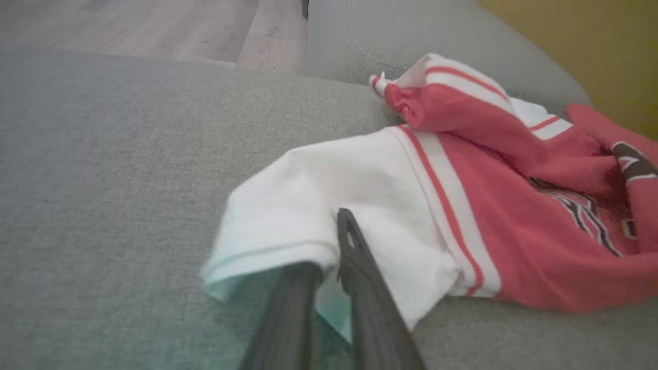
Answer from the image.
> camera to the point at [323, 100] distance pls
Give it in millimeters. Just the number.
194
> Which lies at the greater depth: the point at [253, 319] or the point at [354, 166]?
point at [354, 166]
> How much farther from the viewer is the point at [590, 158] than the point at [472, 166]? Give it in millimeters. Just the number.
34
